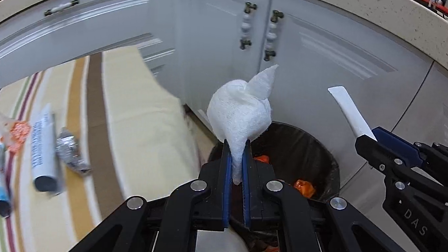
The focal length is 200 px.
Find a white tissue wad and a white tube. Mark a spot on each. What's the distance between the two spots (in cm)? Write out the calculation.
White tissue wad: pixel (239, 111), depth: about 11.9 cm
White tube: pixel (359, 126), depth: about 15.7 cm
Offset across the image: about 10.8 cm
Depth offset = 15.7 - 11.9 = 3.8 cm
Distance = sqrt(offset across the image^2 + depth offset^2) = sqrt(10.8^2 + 3.8^2) = 11.4 cm
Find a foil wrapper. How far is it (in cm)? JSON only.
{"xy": [68, 151], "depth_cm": 14.2}
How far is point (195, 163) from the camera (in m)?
0.197
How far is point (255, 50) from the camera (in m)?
0.493
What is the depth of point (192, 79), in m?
0.825
